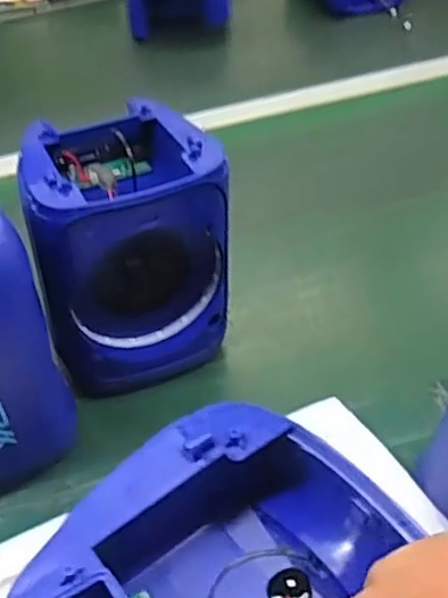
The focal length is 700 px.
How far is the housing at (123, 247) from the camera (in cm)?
66.2
